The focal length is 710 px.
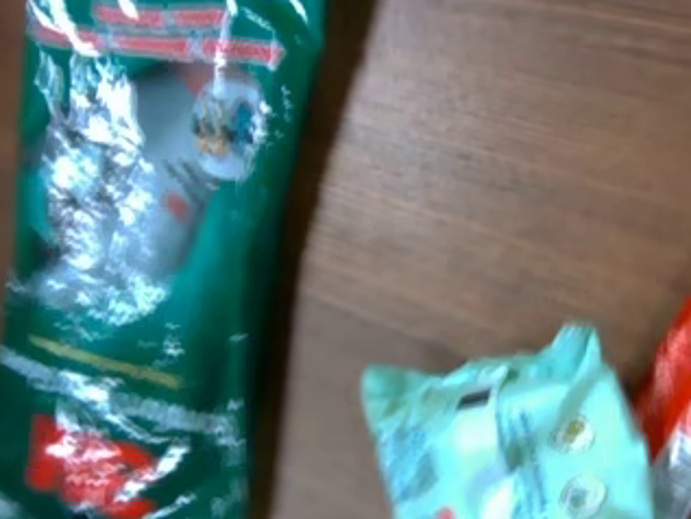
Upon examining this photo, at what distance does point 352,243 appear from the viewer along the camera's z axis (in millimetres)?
244

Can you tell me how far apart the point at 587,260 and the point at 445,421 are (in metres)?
0.064

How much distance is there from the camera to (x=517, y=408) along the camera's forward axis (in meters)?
0.179

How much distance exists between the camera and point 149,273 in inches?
10.34

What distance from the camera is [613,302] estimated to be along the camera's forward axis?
0.651 feet

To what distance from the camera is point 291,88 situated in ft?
0.782

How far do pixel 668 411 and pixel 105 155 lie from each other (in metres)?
0.212

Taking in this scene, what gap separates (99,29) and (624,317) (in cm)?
21.4

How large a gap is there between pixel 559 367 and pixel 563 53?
0.313 ft

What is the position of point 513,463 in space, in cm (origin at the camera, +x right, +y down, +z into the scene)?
(4.3, 5.2, 17.5)

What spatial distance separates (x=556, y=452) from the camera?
171 mm

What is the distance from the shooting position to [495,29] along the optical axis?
221mm

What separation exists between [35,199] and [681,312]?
23.9 centimetres

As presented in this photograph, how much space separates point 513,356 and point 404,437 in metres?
0.043

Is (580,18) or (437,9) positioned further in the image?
(437,9)

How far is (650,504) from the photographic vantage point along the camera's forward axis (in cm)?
16.4

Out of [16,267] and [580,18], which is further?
[16,267]

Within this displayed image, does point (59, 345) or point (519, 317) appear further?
point (59, 345)

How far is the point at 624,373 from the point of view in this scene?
19.6 centimetres

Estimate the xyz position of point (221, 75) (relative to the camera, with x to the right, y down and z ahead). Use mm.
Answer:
(-40, -61, 247)

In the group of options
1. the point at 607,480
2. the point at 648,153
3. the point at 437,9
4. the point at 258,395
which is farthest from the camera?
the point at 258,395

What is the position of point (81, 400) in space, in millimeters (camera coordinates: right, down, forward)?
(-96, 53, 274)

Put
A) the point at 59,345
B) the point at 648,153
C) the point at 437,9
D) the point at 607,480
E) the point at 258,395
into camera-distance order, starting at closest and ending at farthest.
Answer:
the point at 607,480 < the point at 648,153 < the point at 437,9 < the point at 258,395 < the point at 59,345
